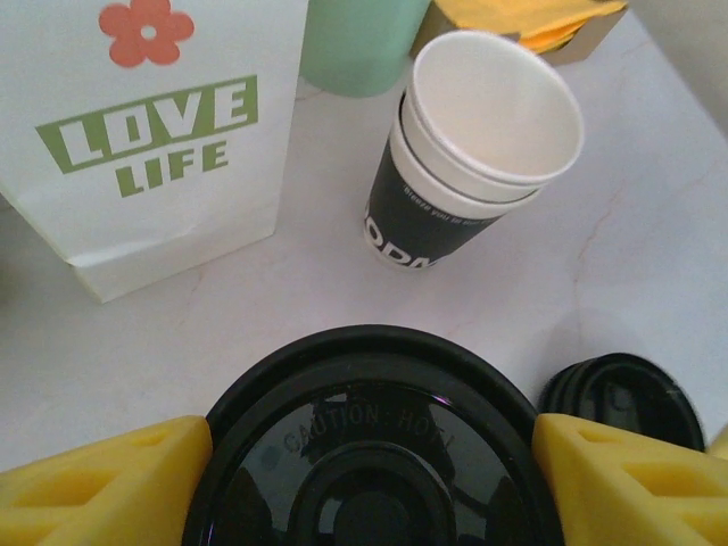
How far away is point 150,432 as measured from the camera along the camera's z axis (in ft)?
0.272

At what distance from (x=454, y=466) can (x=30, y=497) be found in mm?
69

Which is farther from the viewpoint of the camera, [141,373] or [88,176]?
[141,373]

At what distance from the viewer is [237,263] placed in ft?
0.917

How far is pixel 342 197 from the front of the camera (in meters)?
0.320

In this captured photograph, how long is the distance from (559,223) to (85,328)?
342 mm

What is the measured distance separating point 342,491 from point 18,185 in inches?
5.77

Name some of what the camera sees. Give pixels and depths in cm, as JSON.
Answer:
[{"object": "black lid", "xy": [364, 410], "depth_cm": 8.9}, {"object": "white paper bag", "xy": [148, 137], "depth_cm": 16.1}, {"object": "spare lid", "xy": [620, 398], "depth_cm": 27.3}]

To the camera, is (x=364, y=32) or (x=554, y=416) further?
(x=364, y=32)

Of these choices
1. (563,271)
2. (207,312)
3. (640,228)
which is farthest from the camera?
(640,228)

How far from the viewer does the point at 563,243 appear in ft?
1.172

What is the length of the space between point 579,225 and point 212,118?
311mm

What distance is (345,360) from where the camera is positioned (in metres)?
0.097

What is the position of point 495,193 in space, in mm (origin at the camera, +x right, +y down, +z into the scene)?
(59, -35, 202)

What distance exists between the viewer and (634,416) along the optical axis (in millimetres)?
275

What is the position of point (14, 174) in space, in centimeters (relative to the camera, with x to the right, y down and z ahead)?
(-11.3, -3.2, 14.3)

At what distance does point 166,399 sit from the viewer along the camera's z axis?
9.42 inches

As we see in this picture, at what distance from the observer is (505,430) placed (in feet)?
0.287
